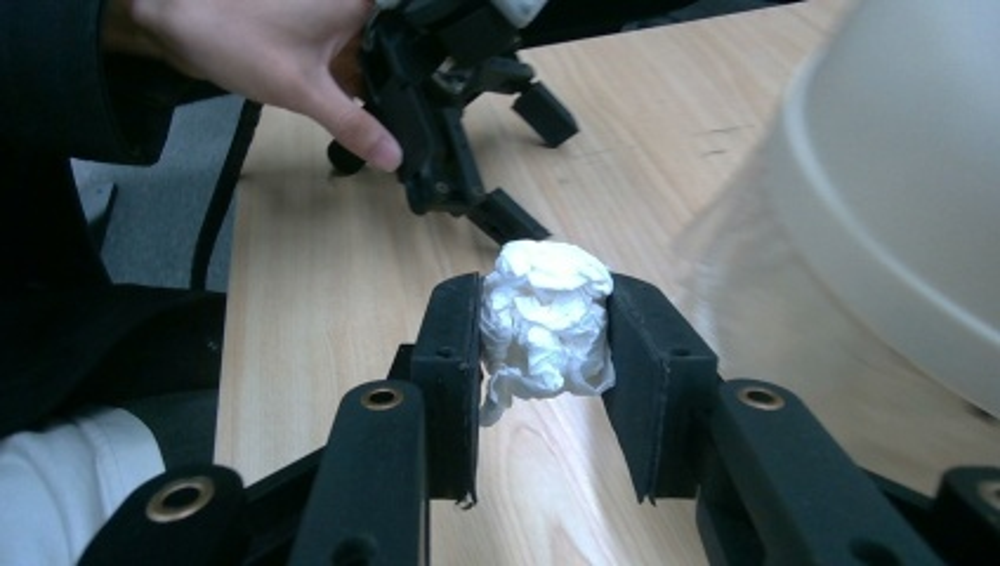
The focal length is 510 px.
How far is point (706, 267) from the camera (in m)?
0.155
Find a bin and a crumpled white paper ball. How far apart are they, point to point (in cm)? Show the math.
Bin: pixel (920, 201), depth ≈ 8.7 cm
Crumpled white paper ball: pixel (545, 317), depth ≈ 9.3 cm
Gap across the image ≈ 6.7 cm
Depth gap = 9.3 - 8.7 = 0.6 cm
Total distance = sqrt(gap across the image^2 + depth gap^2) = sqrt(6.7^2 + 0.6^2) = 6.7 cm
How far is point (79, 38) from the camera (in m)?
0.186
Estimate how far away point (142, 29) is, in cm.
21.1
